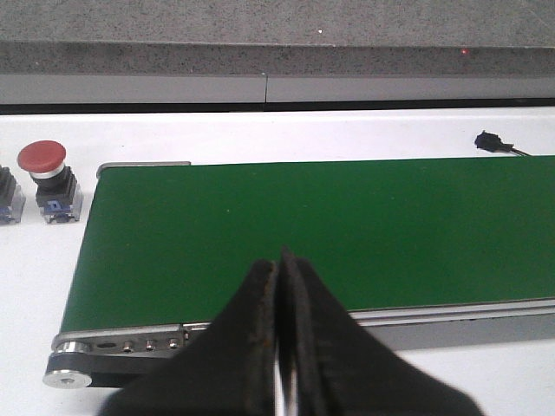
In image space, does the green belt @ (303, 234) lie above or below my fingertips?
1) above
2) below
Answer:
1
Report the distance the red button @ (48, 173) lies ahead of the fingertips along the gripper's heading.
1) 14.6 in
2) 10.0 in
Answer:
2
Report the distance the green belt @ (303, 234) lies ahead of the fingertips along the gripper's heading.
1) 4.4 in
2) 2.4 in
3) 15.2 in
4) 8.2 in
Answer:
4
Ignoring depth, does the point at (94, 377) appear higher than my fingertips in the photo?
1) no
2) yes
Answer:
1
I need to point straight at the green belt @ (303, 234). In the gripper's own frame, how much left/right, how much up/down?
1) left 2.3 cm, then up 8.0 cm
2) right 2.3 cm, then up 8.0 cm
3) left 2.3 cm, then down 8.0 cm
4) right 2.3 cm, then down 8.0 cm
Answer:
4
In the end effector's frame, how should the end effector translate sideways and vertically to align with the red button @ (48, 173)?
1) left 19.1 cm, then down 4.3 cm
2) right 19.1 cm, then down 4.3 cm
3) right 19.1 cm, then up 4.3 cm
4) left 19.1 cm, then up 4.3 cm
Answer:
1
